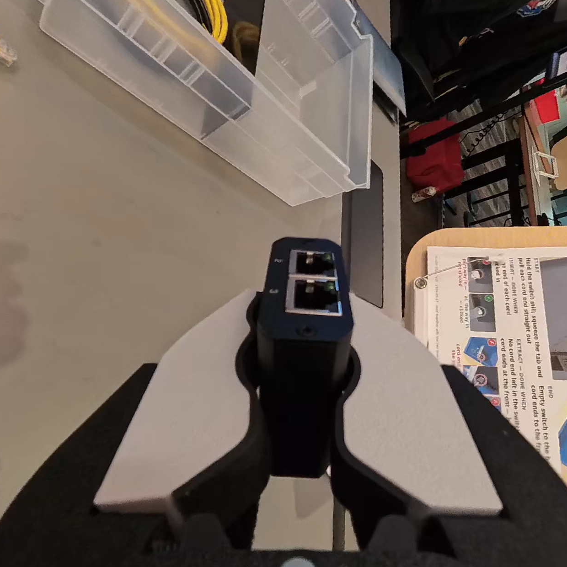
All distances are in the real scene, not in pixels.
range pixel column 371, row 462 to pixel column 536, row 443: 33.6 cm
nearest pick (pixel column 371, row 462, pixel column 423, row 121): Pixel column 371, row 462
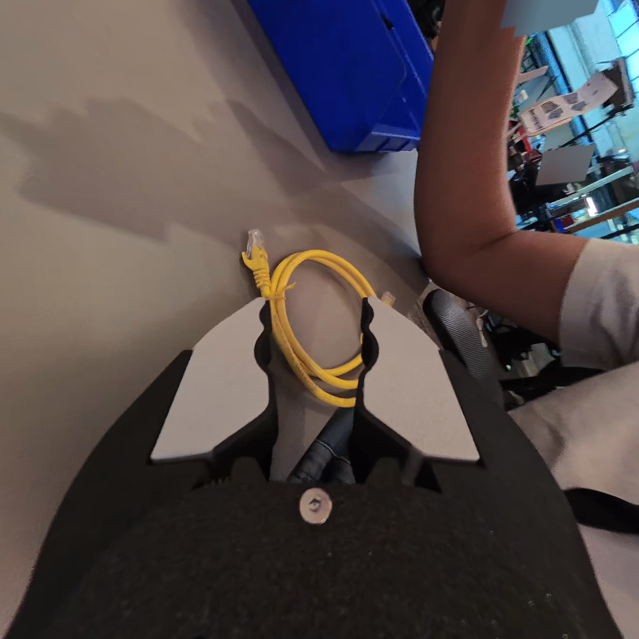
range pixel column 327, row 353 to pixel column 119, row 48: 24.0 cm
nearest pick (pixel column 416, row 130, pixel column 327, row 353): Pixel column 327, row 353
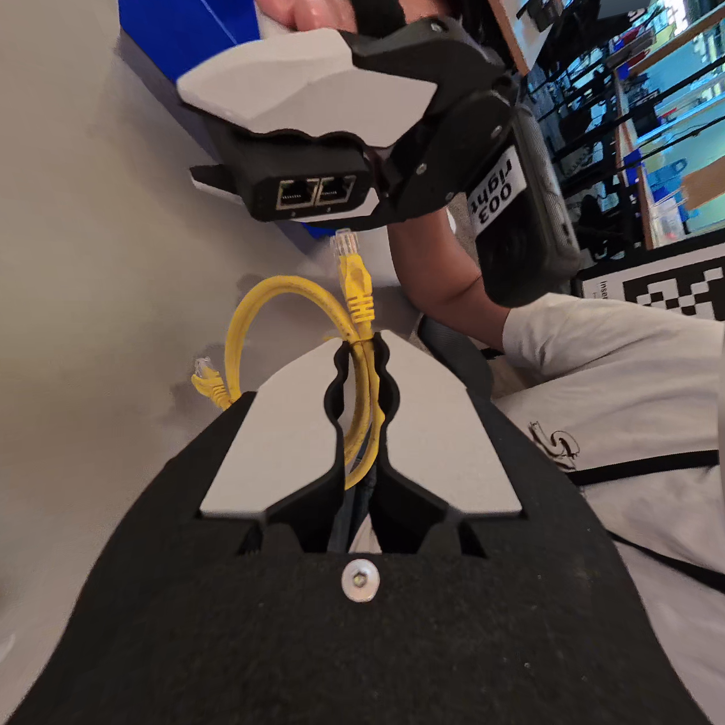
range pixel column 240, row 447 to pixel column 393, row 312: 43.4 cm
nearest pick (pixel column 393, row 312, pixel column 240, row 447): Pixel column 240, row 447
